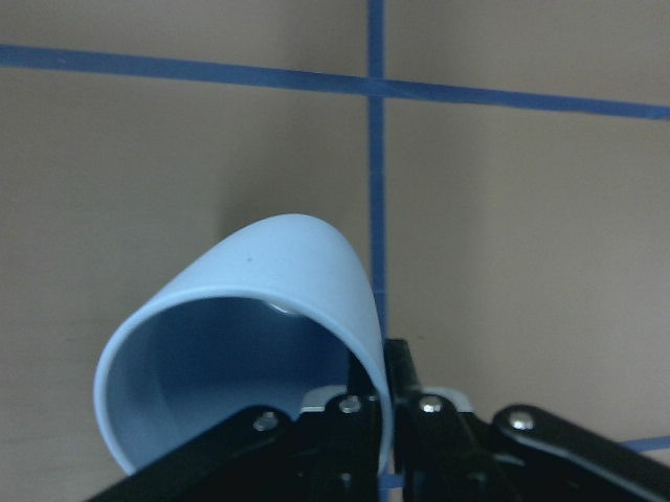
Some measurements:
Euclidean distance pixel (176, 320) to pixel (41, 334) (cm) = 11
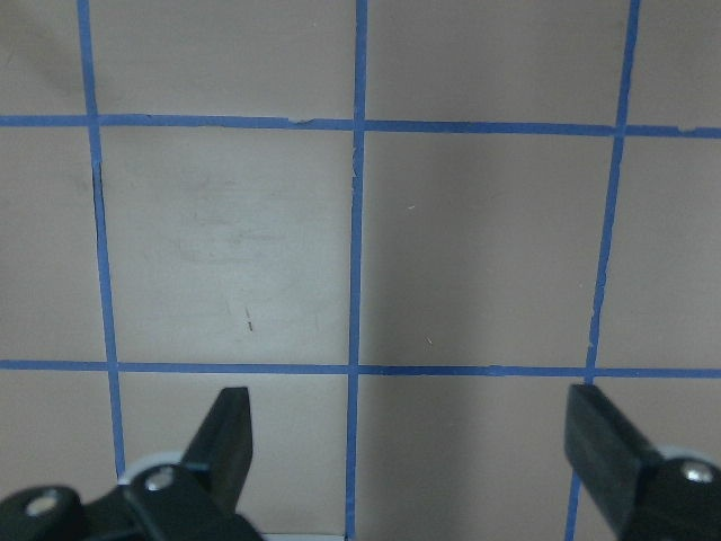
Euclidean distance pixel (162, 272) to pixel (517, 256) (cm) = 34
